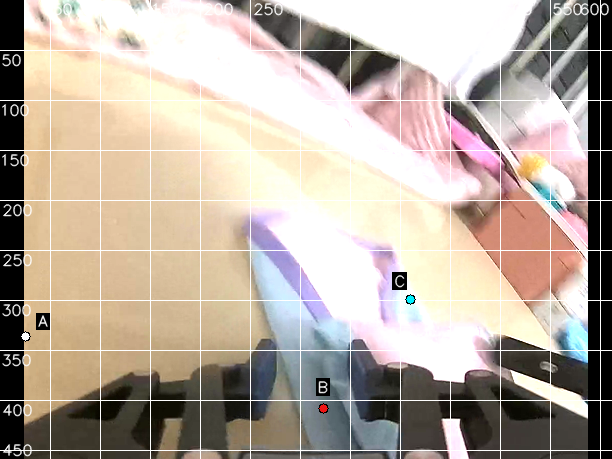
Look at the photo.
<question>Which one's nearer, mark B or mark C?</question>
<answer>mark B</answer>
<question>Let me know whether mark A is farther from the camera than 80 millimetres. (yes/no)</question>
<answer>yes</answer>
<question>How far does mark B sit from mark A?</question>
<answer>132 millimetres</answer>
